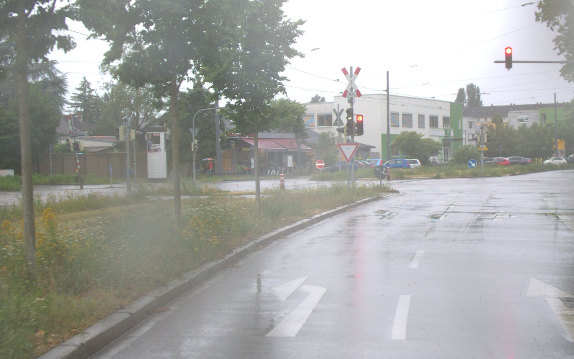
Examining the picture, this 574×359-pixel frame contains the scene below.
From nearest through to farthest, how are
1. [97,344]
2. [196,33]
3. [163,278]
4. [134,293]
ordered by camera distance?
1. [97,344]
2. [134,293]
3. [163,278]
4. [196,33]

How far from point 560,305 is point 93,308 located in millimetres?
4894

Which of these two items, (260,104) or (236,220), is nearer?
(236,220)

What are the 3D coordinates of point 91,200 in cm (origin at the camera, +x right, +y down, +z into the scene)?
(-645, 83, 3422)

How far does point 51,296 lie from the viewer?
372 inches

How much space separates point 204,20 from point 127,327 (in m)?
9.34

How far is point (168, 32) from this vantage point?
16787 millimetres

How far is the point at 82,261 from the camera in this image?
35.9ft

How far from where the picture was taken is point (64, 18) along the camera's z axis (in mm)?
10502

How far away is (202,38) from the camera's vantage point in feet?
55.9

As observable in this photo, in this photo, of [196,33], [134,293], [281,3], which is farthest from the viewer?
[281,3]

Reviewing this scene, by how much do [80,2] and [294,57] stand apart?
13610 millimetres

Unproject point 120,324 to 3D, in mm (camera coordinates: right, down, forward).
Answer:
(-1418, 1268, 8814)

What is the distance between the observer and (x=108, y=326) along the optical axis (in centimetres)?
872

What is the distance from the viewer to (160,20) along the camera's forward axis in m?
17.2

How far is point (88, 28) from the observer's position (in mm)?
10600

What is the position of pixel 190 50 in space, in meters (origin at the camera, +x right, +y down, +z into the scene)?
(-1.59, -2.09, 17.23)

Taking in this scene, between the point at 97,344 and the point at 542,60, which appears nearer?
the point at 97,344

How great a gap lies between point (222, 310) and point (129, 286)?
980mm

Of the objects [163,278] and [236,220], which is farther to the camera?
[236,220]

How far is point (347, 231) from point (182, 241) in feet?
74.5

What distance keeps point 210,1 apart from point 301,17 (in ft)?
25.0

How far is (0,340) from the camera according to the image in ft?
24.3
